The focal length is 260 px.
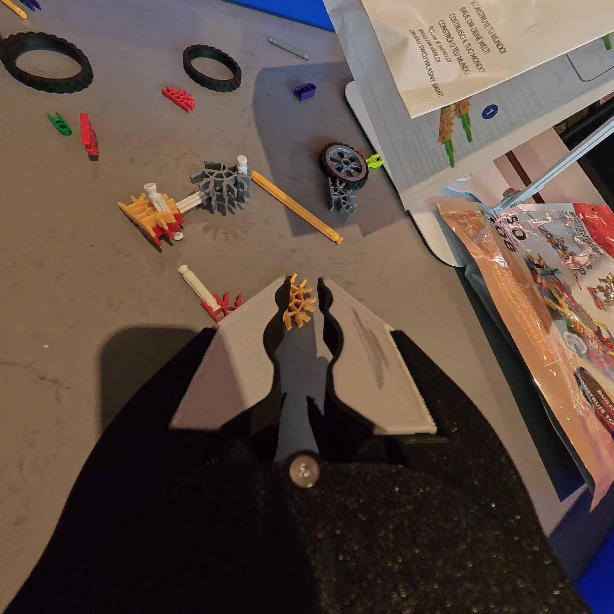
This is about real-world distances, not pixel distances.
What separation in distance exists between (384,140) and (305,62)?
0.173m

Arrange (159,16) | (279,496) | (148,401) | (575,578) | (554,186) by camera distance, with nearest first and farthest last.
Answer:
(279,496), (148,401), (575,578), (159,16), (554,186)

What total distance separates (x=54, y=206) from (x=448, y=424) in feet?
0.689

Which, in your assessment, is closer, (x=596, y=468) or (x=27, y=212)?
(x=27, y=212)

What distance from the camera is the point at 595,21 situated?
0.081 m

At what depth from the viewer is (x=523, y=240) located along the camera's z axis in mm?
268

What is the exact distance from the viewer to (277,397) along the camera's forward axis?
0.243 feet

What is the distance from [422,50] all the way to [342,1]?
0.457 ft

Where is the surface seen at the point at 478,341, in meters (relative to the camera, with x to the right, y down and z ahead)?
(0.139, 0.028, 0.208)

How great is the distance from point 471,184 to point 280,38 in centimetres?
24.7

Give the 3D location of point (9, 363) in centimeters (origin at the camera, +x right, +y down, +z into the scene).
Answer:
(-13.3, 2.5, 11.5)

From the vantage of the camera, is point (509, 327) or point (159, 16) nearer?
point (509, 327)

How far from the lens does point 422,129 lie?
0.518ft

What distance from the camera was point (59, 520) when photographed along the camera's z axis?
0.336ft

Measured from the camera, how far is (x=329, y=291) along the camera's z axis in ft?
0.395

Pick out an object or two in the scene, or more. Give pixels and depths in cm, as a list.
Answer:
- plastic bag [548,299]: 24.1 cm
- red connector [216,297]: 14.9 cm
- grey connector [345,201]: 20.5 cm
- yellow snowflake connector [299,304]: 16.7 cm
- grey tabletop [99,299]: 13.5 cm
- yellow rod [295,206]: 19.0 cm

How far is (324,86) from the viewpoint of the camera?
10.21 inches

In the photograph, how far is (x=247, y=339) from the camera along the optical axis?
0.298 feet
